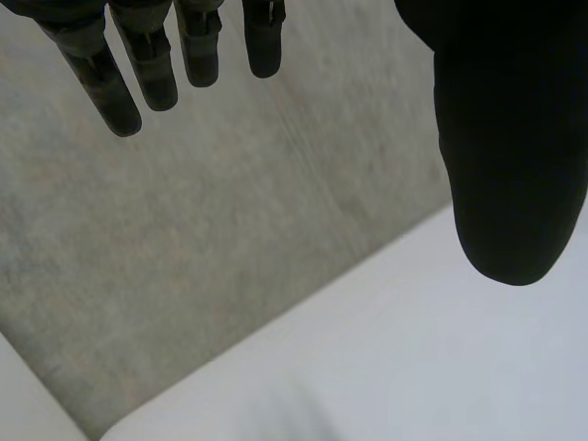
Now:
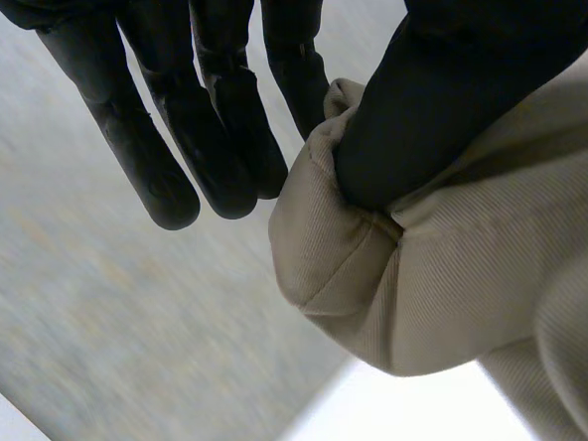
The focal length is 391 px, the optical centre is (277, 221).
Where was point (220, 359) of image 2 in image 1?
[176, 251]
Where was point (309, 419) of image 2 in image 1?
[255, 334]
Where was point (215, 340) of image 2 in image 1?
[175, 230]
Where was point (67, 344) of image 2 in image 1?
[4, 190]
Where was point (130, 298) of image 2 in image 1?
[90, 158]
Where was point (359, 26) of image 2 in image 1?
out of view
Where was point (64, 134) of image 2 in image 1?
out of view
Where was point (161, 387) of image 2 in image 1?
[105, 265]
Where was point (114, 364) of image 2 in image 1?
[57, 226]
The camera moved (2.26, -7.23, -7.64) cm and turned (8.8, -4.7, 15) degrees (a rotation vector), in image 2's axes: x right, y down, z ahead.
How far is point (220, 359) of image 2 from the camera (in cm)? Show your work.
In image 1: (176, 251)
Lens distortion: small
Without the rotation = (176, 251) rotated by (-8.8, 4.7, -15) degrees = (226, 332)
Parallax in y = 332 − 359 = -27 px
Pixels from centre = 332 − 221 = 111 px
Depth = (focal length × move down − pixels from centre × move ahead) / parallax = (391 × (-7.23) − 111 × (-7.64)) / (-27) = (-2826.93 − (-848.04)) / (-27) = -1978.89 / (-27) = 73.3 cm
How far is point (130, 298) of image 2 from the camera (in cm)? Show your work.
In image 1: (90, 158)
Lens distortion: small
Without the rotation = (90, 158) rotated by (-8.8, 4.7, -15) degrees = (127, 263)
Parallax in y = 263 − 298 = -35 px
Pixels from centre = 263 − 221 = 42 px
Depth = (focal length × move down − pixels from centre × move ahead) / parallax = (391 × (-7.23) − 42 × (-7.64)) / (-35) = (-2826.93 − (-320.88)) / (-35) = -2506.05 / (-35) = 71.6 cm
